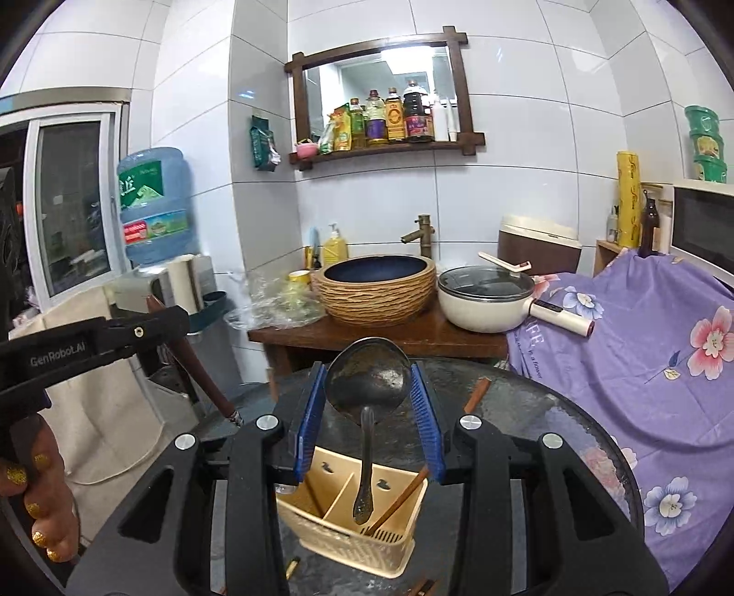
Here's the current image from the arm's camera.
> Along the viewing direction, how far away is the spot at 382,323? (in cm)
79.6
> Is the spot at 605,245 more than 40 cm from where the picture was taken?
yes
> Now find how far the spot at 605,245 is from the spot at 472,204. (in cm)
58.5
